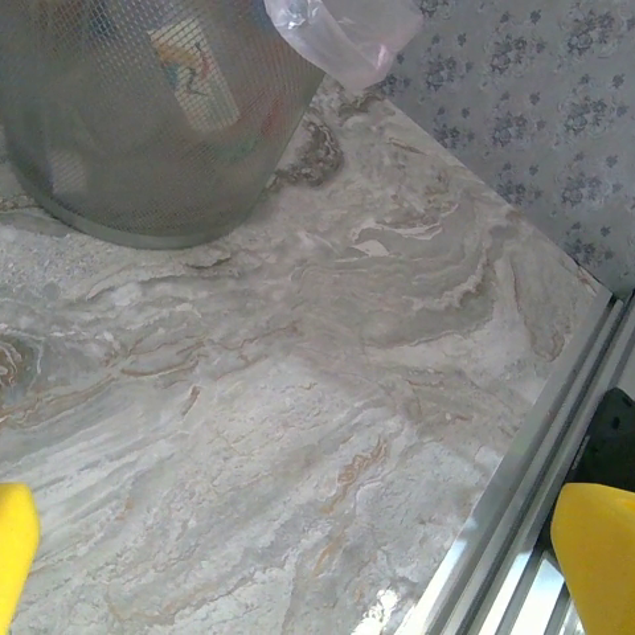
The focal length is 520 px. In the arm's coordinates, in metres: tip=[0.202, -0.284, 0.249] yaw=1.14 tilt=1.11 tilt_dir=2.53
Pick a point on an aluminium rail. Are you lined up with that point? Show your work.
Aluminium rail: at (525, 509)
Spot straight below the gripper: (144, 630)
Error right in the image ≈ 0.276 m
Error up in the image ≈ 0.091 m
Image right, in the arm's axes = (cos(yaw), sin(yaw)) = (cos(1.14), sin(1.14)) = (0.418, 0.909)
Image up, in the arm's axes = (-sin(yaw), cos(yaw)) = (-0.909, 0.418)
Move = error right × image right + error up × image up = 0.276 × (0.418, 0.909) + 0.091 × (-0.909, 0.418) = (0.033, 0.289) m
Target = tip + move = (0.202, -0.284) + (0.033, 0.289) = (0.235, 0.005) m
Distance to move = √(0.033² + 0.289²) = 0.291 m
Lined up (within 0.02 m)? 0.291 ≥ 0.02, so no
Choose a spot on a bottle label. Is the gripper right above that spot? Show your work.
Bottle label: at (195, 73)
Spot straight below the gripper: (144, 630)
Error right in the image ≈ -0.033 m (as if seen from straight overhead; perspective puts the point's pixel right of the landing spot)
Error up in the image ≈ 0.250 m
Image right, in the arm's axes = (cos(yaw), sin(yaw)) = (cos(1.14), sin(1.14)) = (0.418, 0.909)
Image up, in the arm's axes = (-sin(yaw), cos(yaw)) = (-0.909, 0.418)
Move = error right × image right + error up × image up = -0.033 × (0.418, 0.909) + 0.250 × (-0.909, 0.418) = (-0.241, 0.075) m
Target = tip + move = (0.202, -0.284) + (-0.241, 0.075) = (-0.039, -0.209) m
Distance to move = √((-0.241)² + 0.075²) = 0.252 m
Lined up (within 0.02 m)? 0.252 ≥ 0.02, so no
